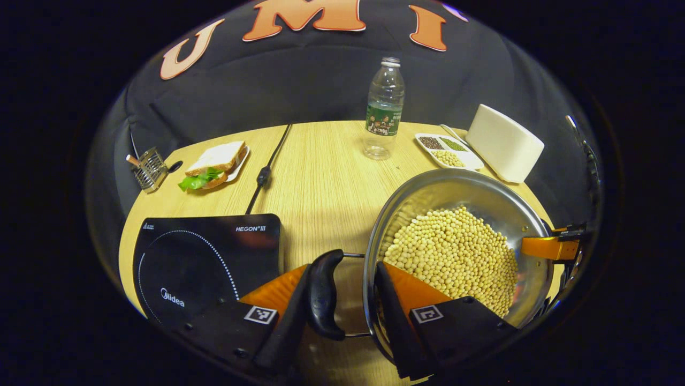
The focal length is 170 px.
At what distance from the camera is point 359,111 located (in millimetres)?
440

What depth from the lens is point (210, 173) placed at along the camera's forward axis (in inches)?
8.50

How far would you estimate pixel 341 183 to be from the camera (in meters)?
0.252

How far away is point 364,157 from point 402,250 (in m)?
0.199

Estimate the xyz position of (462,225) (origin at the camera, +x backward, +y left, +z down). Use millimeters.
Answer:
(-185, -164, 48)

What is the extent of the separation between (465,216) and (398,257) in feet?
0.421

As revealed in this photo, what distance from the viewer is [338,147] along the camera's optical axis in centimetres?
32.7

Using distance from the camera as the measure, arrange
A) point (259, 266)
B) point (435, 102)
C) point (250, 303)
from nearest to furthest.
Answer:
point (250, 303) → point (259, 266) → point (435, 102)

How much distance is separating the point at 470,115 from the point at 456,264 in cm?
61.7

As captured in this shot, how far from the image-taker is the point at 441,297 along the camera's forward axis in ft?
0.244

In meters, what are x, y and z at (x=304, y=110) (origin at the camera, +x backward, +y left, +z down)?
(-0.424, 0.108, -0.276)

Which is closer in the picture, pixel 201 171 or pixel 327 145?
pixel 201 171

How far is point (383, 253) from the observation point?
16.7cm

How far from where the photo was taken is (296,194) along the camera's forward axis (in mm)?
232

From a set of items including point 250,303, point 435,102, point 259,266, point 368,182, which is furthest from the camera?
point 435,102

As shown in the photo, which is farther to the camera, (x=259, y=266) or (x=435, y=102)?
(x=435, y=102)

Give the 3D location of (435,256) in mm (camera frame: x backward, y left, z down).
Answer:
(-157, -105, 78)

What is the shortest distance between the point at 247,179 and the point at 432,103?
0.560 m

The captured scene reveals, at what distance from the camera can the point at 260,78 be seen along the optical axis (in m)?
0.311

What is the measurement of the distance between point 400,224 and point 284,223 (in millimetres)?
139

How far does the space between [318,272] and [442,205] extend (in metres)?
0.184

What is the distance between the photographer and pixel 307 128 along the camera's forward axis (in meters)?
0.401

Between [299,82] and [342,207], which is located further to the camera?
[299,82]
